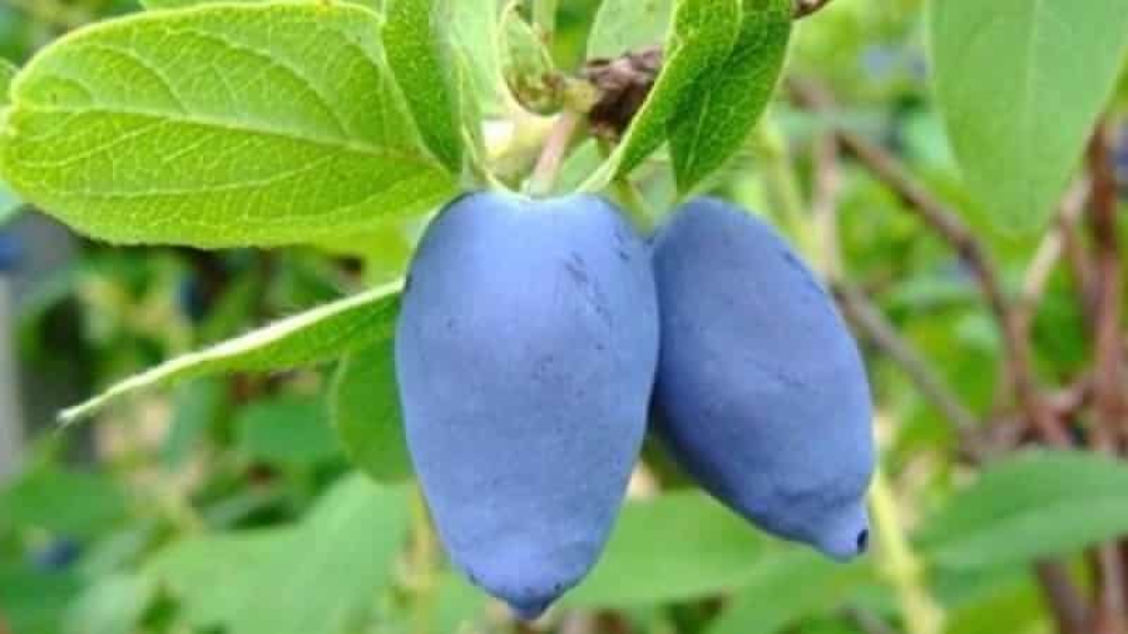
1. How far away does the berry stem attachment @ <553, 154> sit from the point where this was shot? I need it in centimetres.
~18.4 cm
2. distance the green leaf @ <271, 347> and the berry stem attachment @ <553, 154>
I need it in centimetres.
~1.7 cm
